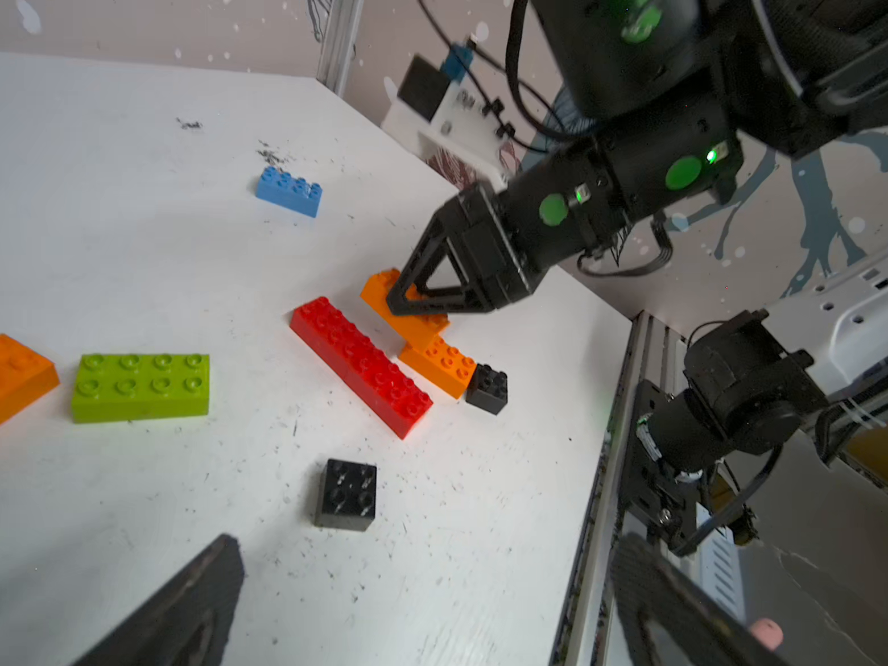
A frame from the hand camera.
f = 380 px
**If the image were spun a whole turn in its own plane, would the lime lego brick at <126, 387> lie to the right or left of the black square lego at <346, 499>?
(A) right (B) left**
B

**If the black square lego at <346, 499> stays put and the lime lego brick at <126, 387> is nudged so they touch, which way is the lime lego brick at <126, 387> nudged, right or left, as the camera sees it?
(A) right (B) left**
A

